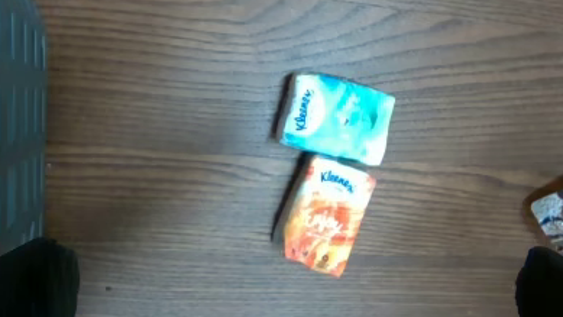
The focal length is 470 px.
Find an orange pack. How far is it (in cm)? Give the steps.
Location: (324, 214)
Edges: (306, 265), (342, 165)
Apparent size = sqrt((342 - 306)^2 + (265 - 165)^2) = 106 px
True size ≈ 7.5 cm
Distance = focal length * true size / apparent size = 470 * 7.5 / 106 = 33.3 cm
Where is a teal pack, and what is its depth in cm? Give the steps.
Location: (335, 122)
Edges: (284, 105), (387, 129)
Apparent size = sqrt((387 - 284)^2 + (129 - 105)^2) = 106 px
True size ≈ 7.6 cm
Distance = focal length * true size / apparent size = 470 * 7.6 / 106 = 33.7 cm
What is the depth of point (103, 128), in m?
0.324
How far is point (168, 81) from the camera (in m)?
0.333
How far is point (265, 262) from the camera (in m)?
0.348
